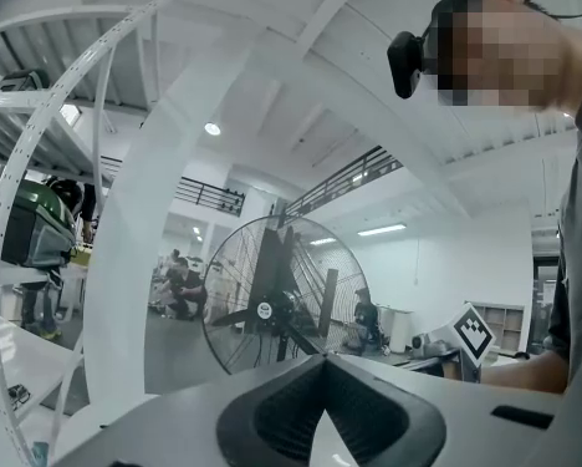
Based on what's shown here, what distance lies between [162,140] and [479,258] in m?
3.67

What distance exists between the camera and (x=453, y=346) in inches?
5.61

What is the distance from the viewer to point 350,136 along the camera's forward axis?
334.9cm

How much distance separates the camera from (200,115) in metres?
0.95

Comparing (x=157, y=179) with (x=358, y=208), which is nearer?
(x=157, y=179)

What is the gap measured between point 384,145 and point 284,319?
199.2cm

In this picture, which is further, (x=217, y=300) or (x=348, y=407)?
(x=217, y=300)

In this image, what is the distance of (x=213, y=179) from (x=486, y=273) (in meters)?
6.30

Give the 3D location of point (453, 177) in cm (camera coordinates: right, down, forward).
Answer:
(199.7, -77.6, 181.1)

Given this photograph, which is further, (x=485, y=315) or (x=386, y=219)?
(x=386, y=219)

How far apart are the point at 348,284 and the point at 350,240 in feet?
14.16

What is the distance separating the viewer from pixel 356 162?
3.92 meters

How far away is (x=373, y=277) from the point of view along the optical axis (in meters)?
3.65

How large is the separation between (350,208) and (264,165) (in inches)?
97.22

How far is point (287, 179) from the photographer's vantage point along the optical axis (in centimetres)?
499.1

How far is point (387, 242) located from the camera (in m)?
3.69

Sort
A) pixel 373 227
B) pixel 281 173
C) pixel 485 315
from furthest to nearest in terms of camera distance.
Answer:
pixel 281 173 > pixel 373 227 > pixel 485 315

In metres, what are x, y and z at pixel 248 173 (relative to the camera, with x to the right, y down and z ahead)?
(-1.115, -1.539, 4.801)

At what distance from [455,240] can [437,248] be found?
0.35m

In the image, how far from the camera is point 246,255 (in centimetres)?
83.0

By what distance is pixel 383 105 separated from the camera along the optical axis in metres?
1.61

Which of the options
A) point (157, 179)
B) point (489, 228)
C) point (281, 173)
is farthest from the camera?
point (281, 173)

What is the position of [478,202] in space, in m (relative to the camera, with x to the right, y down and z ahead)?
(3.025, -0.620, 2.182)
